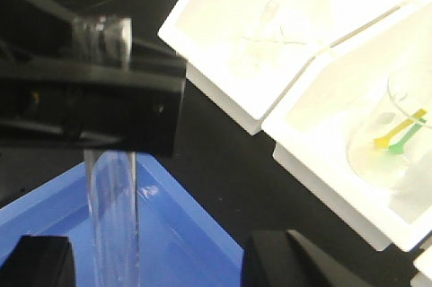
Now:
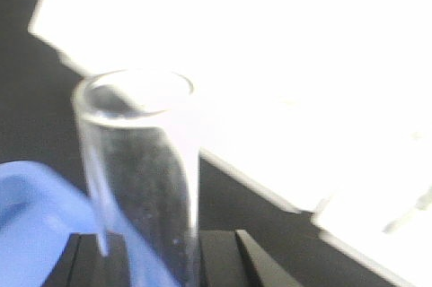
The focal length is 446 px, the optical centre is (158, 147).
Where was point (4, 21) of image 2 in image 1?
[139, 24]
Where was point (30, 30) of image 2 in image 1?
[160, 36]
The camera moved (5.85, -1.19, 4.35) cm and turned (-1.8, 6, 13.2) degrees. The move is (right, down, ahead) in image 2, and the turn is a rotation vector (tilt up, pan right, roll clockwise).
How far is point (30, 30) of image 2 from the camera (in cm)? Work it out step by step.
In image 1: (160, 36)
Lens distortion: small
Corrected for the turn = (160, 36) rotated by (1.8, -6, -13.2) degrees = (86, 28)
Parallax in x = 86 − 30 = 56 px
Pixels from centre = 86 − 158 = -72 px
Depth = (focal length × move right − pixels from centre × move ahead) ÷ parallax = (446 × 5.85 − (-72) × 4.35) ÷ 56 = (2609.1 − (-313.2)) ÷ 56 = 2922.3 ÷ 56 = 52.2 cm
